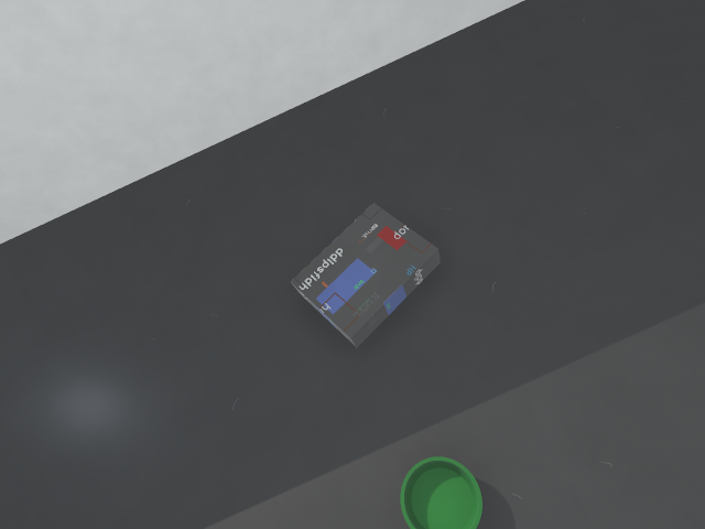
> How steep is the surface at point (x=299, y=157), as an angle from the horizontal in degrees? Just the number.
0
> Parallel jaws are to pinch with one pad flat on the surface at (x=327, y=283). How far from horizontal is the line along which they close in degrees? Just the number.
90
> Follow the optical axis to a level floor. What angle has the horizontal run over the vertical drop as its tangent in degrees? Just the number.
32
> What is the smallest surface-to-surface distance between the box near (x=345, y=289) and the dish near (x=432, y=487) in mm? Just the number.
134
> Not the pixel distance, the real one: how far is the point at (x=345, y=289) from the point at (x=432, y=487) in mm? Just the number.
211
